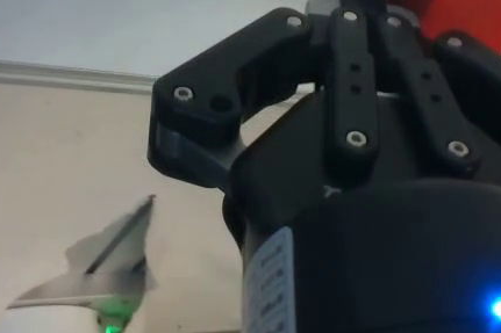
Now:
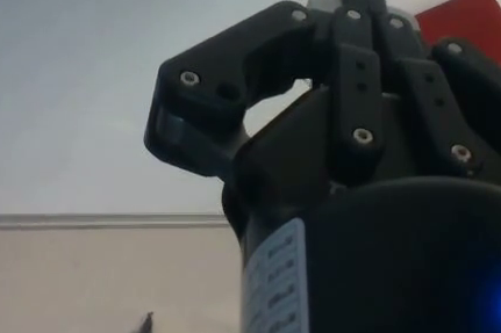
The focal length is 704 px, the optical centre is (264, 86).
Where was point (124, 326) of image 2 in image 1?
[118, 208]
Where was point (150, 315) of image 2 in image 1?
[152, 197]
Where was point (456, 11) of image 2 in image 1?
out of view
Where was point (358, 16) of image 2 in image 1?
moved
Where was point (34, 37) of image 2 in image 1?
out of view
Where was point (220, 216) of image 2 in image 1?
hidden
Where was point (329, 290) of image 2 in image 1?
on the gripper
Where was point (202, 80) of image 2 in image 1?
moved
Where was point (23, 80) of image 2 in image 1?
out of view
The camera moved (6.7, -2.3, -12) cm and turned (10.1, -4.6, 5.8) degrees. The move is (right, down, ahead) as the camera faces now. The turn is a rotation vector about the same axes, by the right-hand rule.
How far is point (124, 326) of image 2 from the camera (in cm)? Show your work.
Same point in image 1: (118, 208)
Lens distortion: small
Without the rotation = (118, 208) rotated by (-10.1, 4.6, -5.8) degrees = (190, 351)
Disparity in x = 190 − 124 = 66 px
Pixels from centre = 190 − 264 = -74 px
Depth = (focal length × move right − pixels from centre × move ahead) ÷ disparity = (704 × 6.7 − (-74) × (-12)) ÷ 66 = (4716.8 − 888) ÷ 66 = 3828.8 ÷ 66 = 58.0 cm
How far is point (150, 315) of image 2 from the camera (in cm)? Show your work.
Same point in image 1: (152, 197)
Lens distortion: small
Without the rotation = (152, 197) rotated by (-10.1, 4.6, -5.8) degrees = (224, 336)
Disparity in x = 224 − 150 = 74 px
Pixels from centre = 224 − 264 = -40 px
Depth = (focal length × move right − pixels from centre × move ahead) ÷ disparity = (704 × 6.7 − (-40) × (-12)) ÷ 74 = (4716.8 − 480) ÷ 74 = 4236.8 ÷ 74 = 57.3 cm
